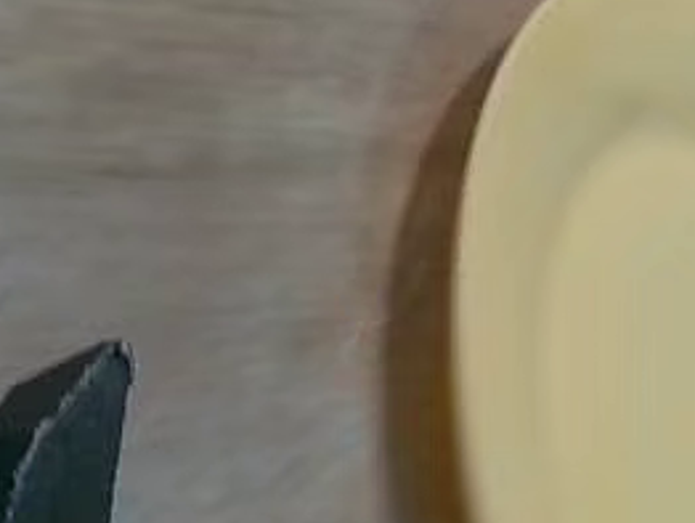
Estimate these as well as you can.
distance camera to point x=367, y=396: 16.3 cm
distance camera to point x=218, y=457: 14.5 cm
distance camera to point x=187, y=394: 14.3 cm
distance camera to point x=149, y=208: 14.7 cm
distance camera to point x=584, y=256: 21.0 cm
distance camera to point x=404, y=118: 18.7 cm
